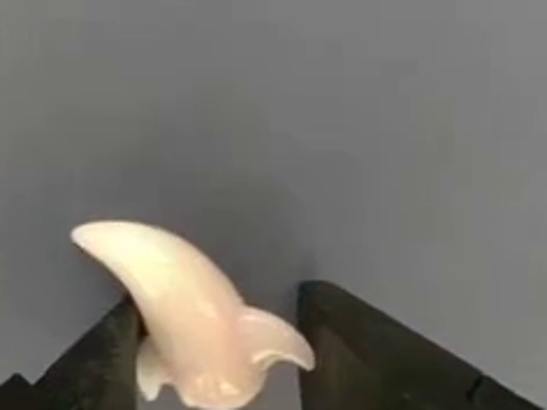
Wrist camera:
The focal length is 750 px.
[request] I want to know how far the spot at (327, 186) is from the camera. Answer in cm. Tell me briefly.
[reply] The estimated depth of the spot at (327, 186) from the camera is 11.8 cm.
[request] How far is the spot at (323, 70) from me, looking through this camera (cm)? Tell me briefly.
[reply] From the viewpoint of this photo, the spot at (323, 70) is 11.5 cm away.
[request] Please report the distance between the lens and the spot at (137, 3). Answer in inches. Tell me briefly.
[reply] The spot at (137, 3) is at a depth of 4.2 in.
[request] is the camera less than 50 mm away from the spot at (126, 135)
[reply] No
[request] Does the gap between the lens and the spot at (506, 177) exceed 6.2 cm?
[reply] Yes
